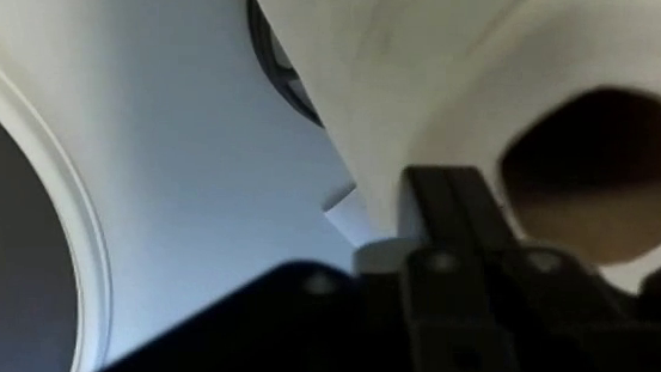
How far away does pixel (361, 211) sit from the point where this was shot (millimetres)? 577 millimetres.
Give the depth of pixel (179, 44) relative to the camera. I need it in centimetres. 50.6 centimetres.
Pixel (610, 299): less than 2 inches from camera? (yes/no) No.
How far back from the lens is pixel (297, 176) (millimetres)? 558 millimetres.
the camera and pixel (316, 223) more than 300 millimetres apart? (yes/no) Yes.
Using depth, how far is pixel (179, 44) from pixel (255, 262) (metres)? 0.157 metres.
